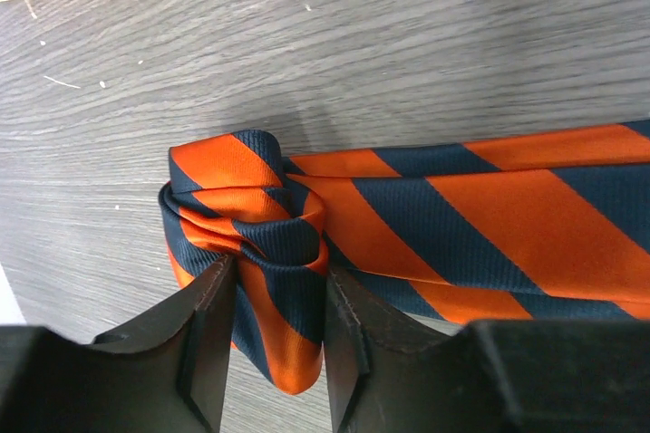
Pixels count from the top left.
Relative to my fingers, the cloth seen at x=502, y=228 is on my right.
